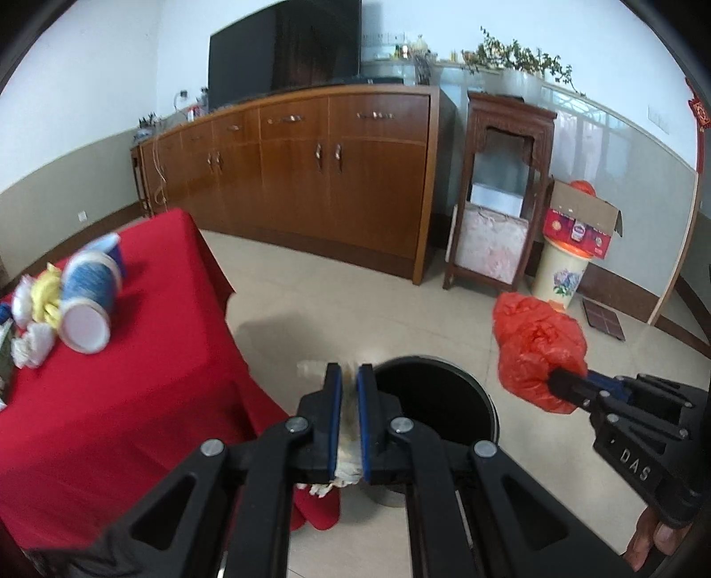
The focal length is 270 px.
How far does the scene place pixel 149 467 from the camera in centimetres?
15.3

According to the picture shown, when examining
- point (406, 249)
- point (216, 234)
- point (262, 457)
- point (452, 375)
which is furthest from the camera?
point (216, 234)

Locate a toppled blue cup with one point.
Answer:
(91, 289)

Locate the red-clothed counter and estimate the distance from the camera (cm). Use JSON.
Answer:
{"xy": [133, 378], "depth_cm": 15.2}

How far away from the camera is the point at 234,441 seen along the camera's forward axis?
0.636ft

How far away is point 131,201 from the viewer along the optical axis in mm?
2000

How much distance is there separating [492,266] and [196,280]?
3.307 ft

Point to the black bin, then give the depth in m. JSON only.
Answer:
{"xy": [438, 400], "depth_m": 0.479}

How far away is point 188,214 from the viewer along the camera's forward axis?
1.669ft

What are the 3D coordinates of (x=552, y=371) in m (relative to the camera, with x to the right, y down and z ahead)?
(0.130, 0.043, 0.133)

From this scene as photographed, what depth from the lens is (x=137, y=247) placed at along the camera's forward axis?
1.153 feet

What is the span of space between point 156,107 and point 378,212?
109.73 inches

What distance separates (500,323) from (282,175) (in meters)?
1.189

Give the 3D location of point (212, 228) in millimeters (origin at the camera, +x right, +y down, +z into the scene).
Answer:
(-890, -492, 1585)

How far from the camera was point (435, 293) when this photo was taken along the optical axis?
3.472ft

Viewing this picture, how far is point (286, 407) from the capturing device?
0.646m

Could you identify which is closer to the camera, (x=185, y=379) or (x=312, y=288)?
(x=185, y=379)

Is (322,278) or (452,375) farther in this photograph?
(322,278)

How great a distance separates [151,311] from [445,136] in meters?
1.069

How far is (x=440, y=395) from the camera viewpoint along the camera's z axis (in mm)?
469
